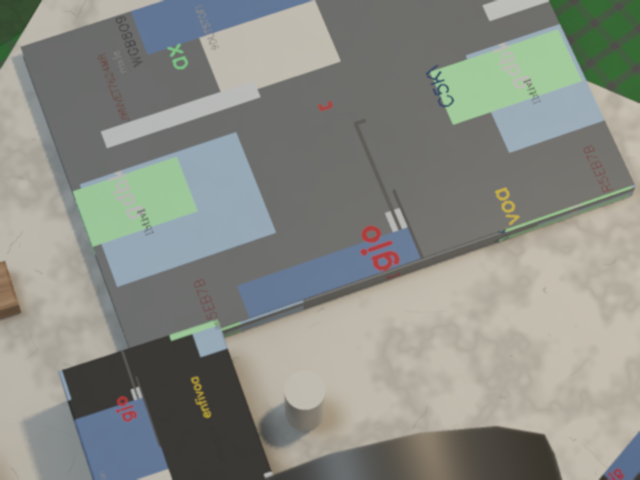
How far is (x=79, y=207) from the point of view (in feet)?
3.19

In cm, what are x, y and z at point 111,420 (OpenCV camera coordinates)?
(-8.6, 7.5, 90.5)

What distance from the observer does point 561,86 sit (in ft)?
3.28

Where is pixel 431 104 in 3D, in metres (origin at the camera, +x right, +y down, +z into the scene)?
(0.051, -0.061, 0.994)

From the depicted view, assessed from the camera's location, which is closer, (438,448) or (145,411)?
(438,448)

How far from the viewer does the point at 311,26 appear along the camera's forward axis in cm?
100.9

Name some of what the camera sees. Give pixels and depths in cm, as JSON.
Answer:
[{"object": "book", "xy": [312, 146], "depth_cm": 98.6}]

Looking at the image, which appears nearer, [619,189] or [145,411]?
[145,411]

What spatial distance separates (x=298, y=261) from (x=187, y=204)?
0.06 metres

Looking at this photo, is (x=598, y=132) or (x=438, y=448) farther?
(x=598, y=132)

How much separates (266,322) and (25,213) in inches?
4.74

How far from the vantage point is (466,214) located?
3.196 ft

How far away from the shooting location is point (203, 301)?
3.139ft

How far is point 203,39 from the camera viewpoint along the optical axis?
3.299ft

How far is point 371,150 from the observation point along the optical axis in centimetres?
98.5

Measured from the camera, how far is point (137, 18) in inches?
39.74

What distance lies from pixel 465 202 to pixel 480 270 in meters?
0.03

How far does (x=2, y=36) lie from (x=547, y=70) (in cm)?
77.8
